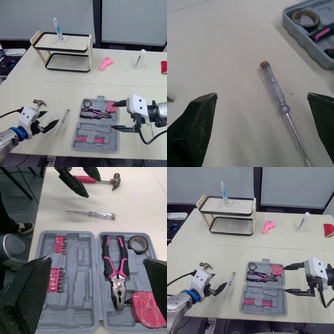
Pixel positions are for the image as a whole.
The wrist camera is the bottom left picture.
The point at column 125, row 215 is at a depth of 0.363 metres.
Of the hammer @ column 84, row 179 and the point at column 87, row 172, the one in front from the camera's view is the point at column 87, row 172.
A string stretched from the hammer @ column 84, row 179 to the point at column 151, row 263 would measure 0.422 metres.
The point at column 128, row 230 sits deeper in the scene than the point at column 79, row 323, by 0.115 metres.
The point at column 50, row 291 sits 0.237 metres from the camera.
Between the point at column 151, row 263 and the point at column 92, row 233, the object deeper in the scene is the point at column 92, row 233.
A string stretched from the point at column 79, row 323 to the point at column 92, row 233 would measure 0.177 metres.
